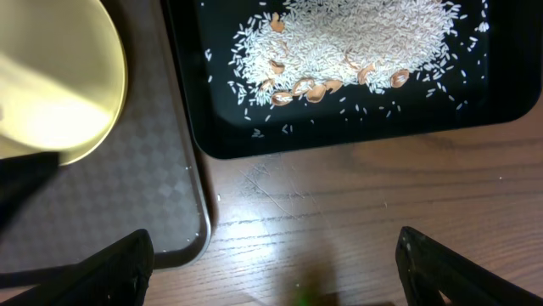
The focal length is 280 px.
| the surface at column 343, row 96 range from camera | 25 centimetres |
| the black tray at pixel column 340, row 139 camera range | 25 centimetres |
| the yellow plate at pixel column 51, row 85 camera range | 27 centimetres |
| the yellow plate at pixel column 51, row 85 distance from the black tray at pixel column 340, row 139 | 28 centimetres |
| Distance (the surface at column 266, row 190, the surface at column 216, row 236) | 7 centimetres |
| the surface at column 16, row 131 z-depth | 28 centimetres |
| real distance the surface at column 104, row 47 to the surface at column 343, row 96 | 23 centimetres |
| the surface at column 216, row 236 camera distance | 29 centimetres |
